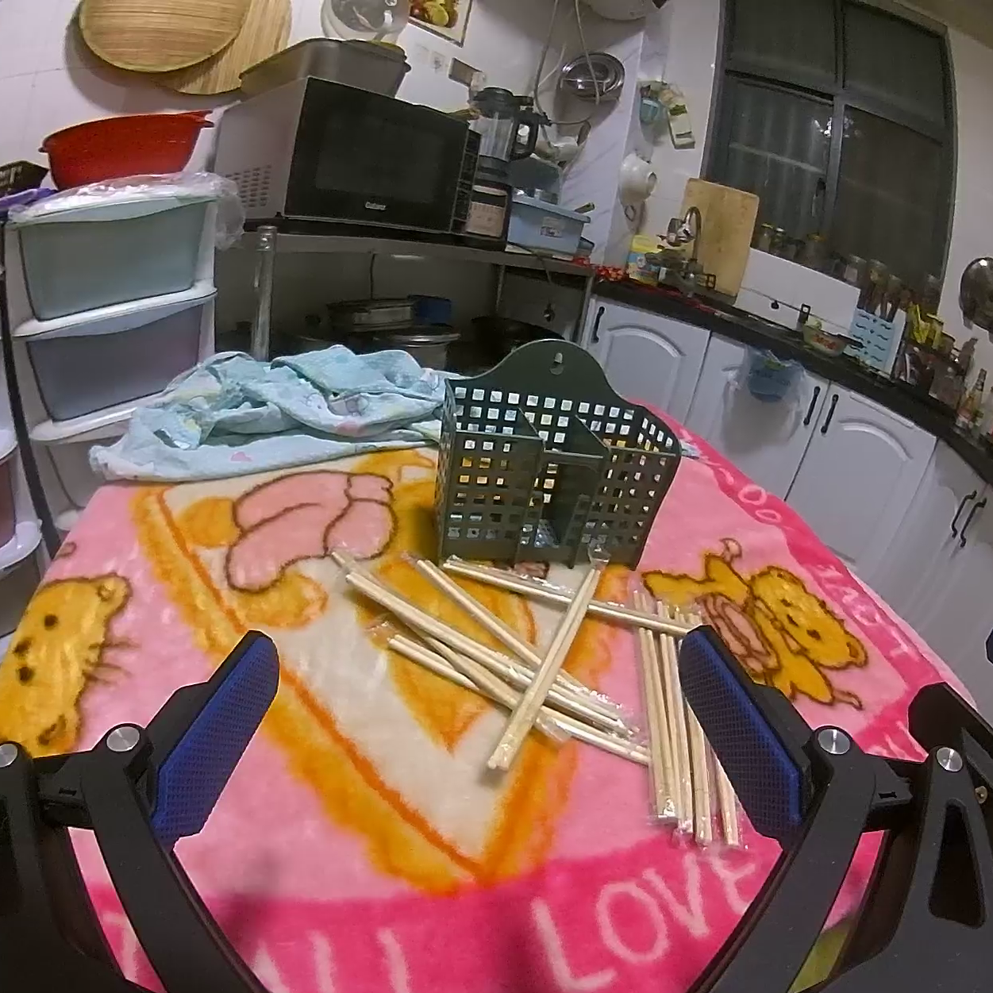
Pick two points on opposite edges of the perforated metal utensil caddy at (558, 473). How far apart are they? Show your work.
Physical span ≈ 17.4 cm
Edge pixels: (554, 560), (566, 342)
Span in pixels = √((566 - 554)² + (560 - 342)²) = 218 px
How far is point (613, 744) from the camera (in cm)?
24.2
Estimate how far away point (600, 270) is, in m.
1.440
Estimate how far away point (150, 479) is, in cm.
38.2
